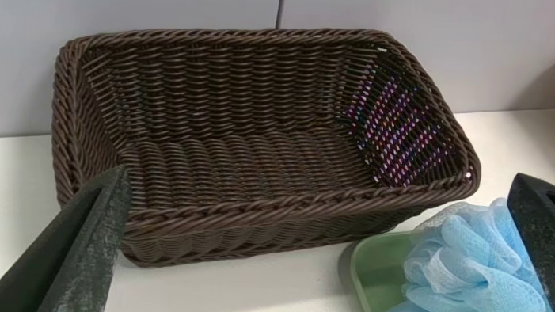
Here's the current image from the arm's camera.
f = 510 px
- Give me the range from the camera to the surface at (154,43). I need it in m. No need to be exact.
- I'd estimate 0.43 meters.
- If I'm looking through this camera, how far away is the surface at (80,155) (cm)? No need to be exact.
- 34 centimeters, roughly.
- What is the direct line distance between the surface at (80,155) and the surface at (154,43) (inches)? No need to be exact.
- Straight line: 5 inches.
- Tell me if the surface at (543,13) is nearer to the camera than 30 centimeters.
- no
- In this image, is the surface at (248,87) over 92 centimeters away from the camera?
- no
